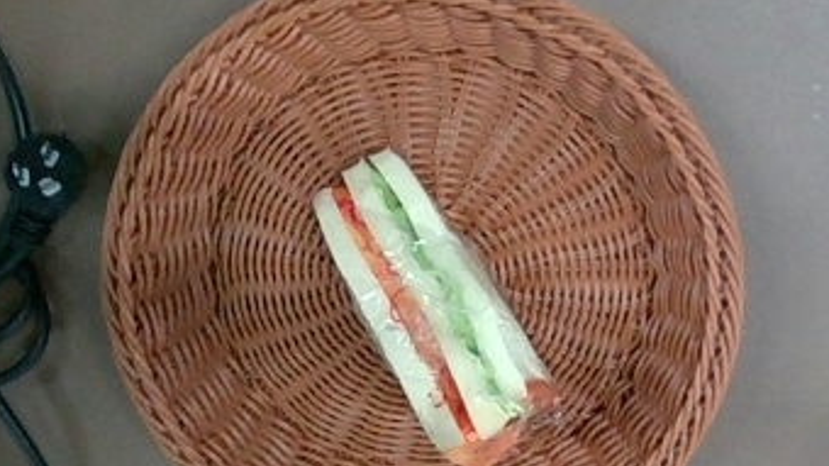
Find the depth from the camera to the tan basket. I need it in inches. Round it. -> 18 inches
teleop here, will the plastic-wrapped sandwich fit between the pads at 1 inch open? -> no
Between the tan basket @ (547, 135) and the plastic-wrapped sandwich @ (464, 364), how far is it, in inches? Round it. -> 5 inches
